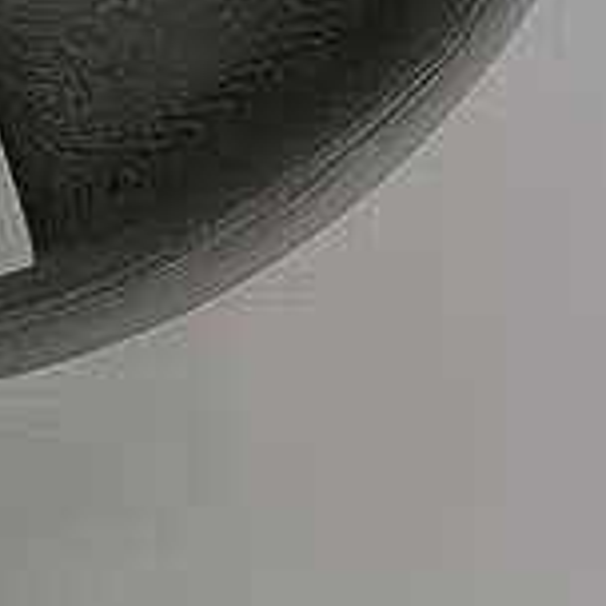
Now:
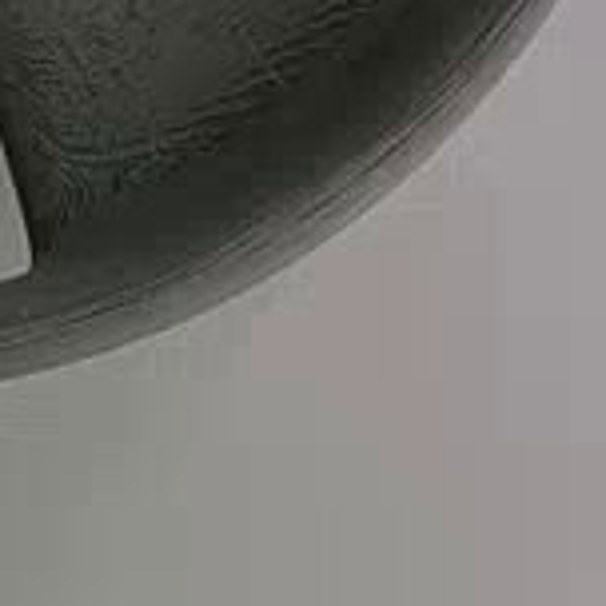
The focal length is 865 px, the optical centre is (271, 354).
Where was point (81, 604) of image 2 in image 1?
[40, 601]
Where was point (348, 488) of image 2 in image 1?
[247, 506]
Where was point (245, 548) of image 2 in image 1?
[168, 554]
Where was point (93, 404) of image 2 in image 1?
[50, 443]
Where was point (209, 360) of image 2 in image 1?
[138, 409]
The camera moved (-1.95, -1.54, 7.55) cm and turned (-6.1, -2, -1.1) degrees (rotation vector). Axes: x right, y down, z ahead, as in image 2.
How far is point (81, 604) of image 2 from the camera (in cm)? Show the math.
In image 1: (40, 601)
Lens distortion: small
Corrected for the turn = (40, 601) rotated by (6.1, 2, 1.1) degrees = (73, 498)
Disparity in y = 498 - 604 = -106 px
Pixels from centre = 498 - 354 = 144 px
Depth = (focal length * move down - pixels from centre * move ahead) / disparity = (865 * (-1.54) - 144 * 7.55) / (-106) = (-1332.1 - 1087.2) / (-106) = -2419.3 / (-106) = 22.8 cm
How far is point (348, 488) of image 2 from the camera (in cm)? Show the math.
In image 1: (247, 506)
Lens distortion: small
Corrected for the turn = (247, 506) rotated by (6.1, 2, 1.1) degrees = (275, 412)
Disparity in y = 412 - 488 = -76 px
Pixels from centre = 412 - 354 = 58 px
Depth = (focal length * move down - pixels from centre * move ahead) / disparity = (865 * (-1.54) - 58 * 7.55) / (-76) = (-1332.1 - 437.9) / (-76) = -1770 / (-76) = 23.3 cm
